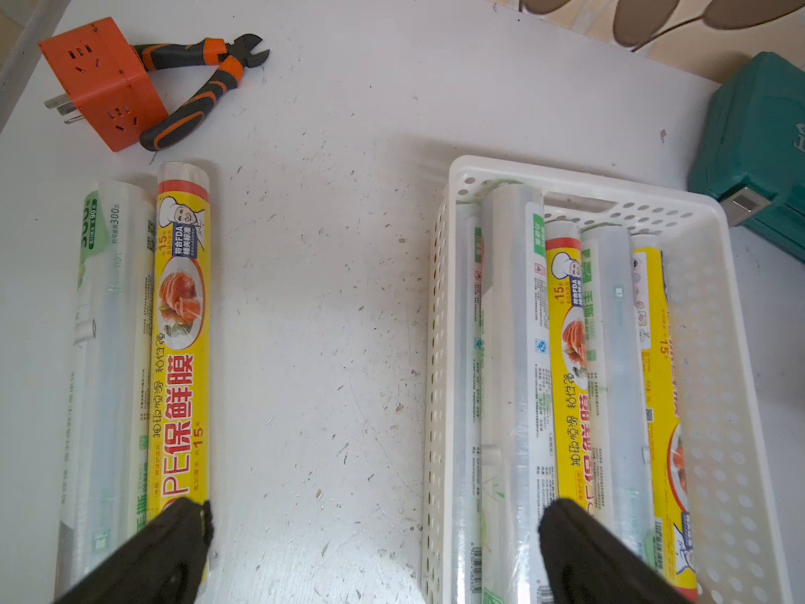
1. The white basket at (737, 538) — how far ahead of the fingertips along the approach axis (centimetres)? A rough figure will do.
I'd say 11 centimetres.
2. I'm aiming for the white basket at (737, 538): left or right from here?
Right, no doubt.
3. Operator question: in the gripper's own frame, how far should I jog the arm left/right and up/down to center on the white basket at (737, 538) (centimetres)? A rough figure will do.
Go 28 centimetres right and 18 centimetres down.
